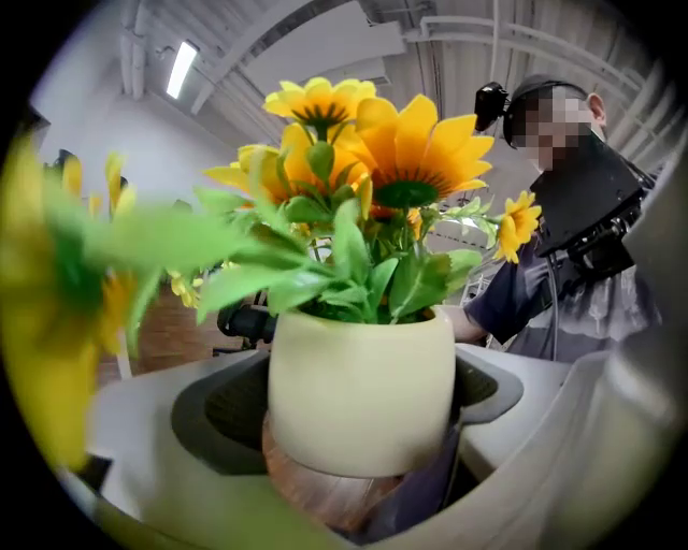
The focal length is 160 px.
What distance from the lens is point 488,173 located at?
5.262ft

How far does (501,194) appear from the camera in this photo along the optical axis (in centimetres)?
181.9
